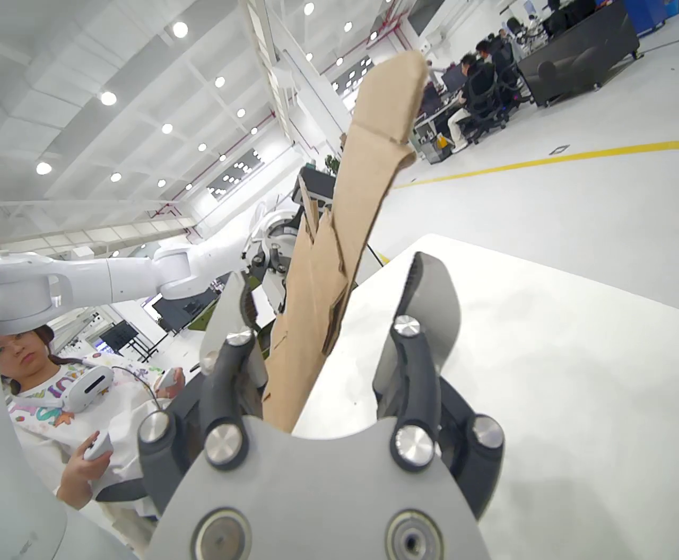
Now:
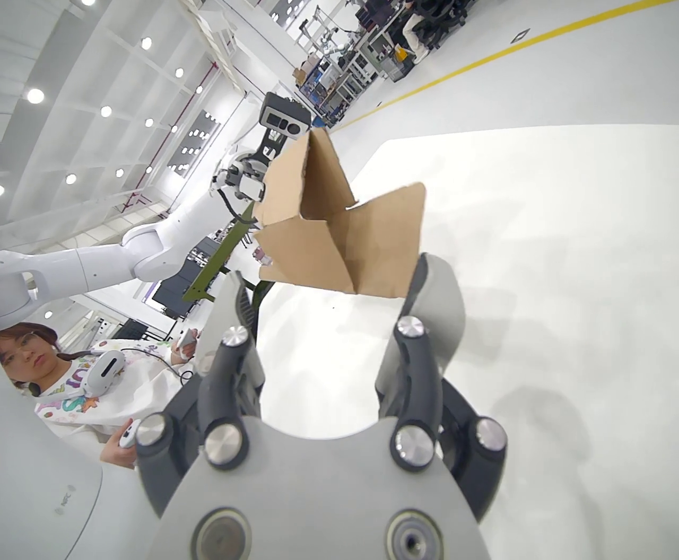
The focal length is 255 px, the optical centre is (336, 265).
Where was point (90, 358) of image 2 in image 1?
[79, 368]
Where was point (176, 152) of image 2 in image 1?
[218, 177]
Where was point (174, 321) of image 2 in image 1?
[165, 333]
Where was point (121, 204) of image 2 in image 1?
[153, 211]
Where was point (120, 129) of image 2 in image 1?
[175, 146]
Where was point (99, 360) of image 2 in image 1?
[88, 373]
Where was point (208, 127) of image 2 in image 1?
[252, 163]
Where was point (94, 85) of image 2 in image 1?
[164, 104]
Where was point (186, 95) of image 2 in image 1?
[241, 132]
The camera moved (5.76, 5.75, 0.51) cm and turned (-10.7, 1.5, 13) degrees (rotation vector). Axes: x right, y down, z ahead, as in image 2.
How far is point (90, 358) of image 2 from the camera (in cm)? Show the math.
In image 1: (79, 368)
Lens distortion: too large to triangulate
Estimated depth ≈ 77.1 cm
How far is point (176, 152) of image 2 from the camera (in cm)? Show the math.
In image 1: (218, 177)
Lens distortion: small
Corrected for the turn = (218, 177) rotated by (10.7, -1.5, -13) degrees = (176, 152)
Disparity in x = 176 - 176 = 0 px, too small to triangulate
Estimated depth ≈ 558.8 cm
